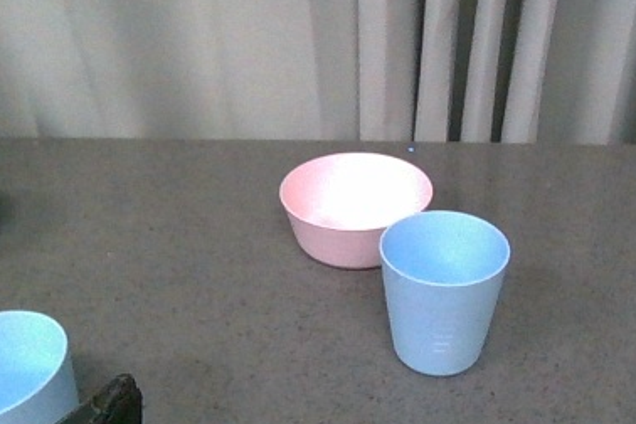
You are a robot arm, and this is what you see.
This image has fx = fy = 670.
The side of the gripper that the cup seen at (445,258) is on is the right.
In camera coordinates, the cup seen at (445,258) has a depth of forty-four centimetres.
